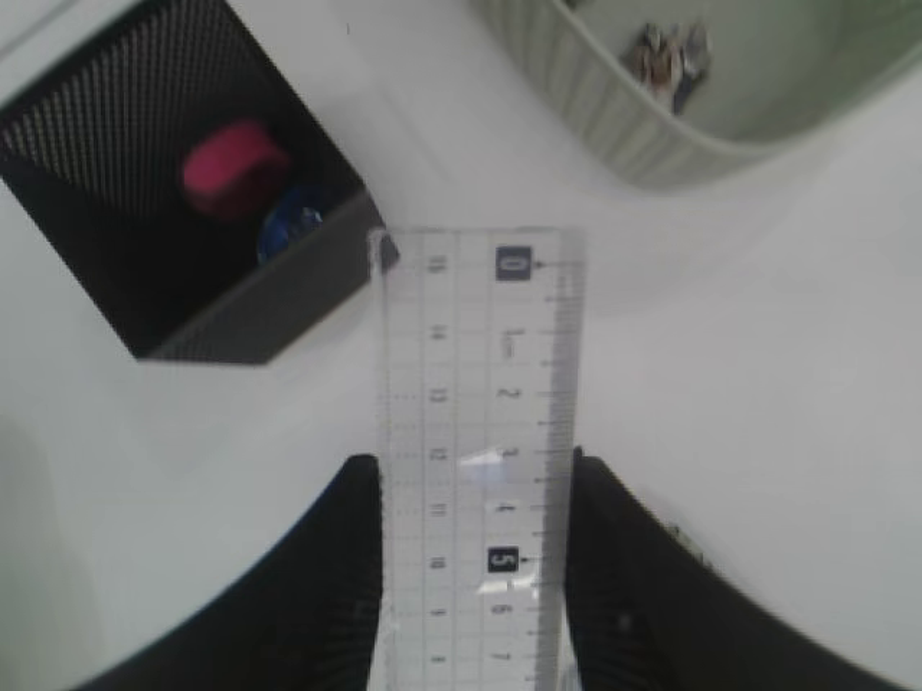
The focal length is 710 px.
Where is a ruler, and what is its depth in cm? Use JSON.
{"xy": [479, 308], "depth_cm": 10.7}
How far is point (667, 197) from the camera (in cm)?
28.8
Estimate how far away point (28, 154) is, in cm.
19.1
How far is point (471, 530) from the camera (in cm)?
11.8
